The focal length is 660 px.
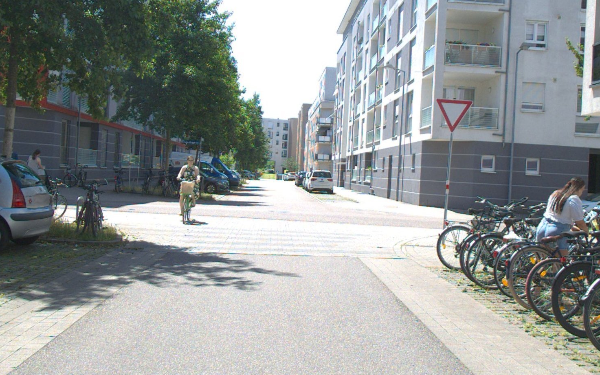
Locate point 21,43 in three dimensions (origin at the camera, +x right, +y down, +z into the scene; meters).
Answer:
(-5.59, -2.75, 13.11)

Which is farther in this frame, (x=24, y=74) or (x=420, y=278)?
(x=24, y=74)

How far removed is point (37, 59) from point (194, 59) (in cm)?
1951

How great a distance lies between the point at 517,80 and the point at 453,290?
79.9 feet

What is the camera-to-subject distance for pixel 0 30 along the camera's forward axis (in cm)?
1245

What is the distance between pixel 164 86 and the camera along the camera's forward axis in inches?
1215

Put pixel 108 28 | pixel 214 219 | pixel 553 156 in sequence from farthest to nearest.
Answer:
1. pixel 553 156
2. pixel 214 219
3. pixel 108 28

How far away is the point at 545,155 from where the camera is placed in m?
30.7

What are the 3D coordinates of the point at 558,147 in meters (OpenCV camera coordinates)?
(12.22, -1.81, 31.13)

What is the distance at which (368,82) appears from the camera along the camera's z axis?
5319 centimetres

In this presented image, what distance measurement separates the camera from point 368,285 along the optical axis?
9.01 m

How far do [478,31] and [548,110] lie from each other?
219 inches

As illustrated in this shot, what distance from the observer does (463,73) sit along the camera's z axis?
31.2 m

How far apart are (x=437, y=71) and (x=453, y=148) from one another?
11.8 feet

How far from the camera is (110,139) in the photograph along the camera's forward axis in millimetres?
43157

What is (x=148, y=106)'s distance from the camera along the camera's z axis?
33.0 meters

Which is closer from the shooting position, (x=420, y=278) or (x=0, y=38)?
(x=420, y=278)

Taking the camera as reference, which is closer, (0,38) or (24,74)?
(0,38)

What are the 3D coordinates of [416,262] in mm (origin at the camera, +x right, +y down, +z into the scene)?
(2063, 1252, 11647)

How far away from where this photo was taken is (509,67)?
102 feet

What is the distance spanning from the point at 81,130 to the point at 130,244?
2897 centimetres

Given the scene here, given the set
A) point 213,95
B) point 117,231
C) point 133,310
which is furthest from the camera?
point 213,95

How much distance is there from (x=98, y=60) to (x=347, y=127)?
59.6 meters
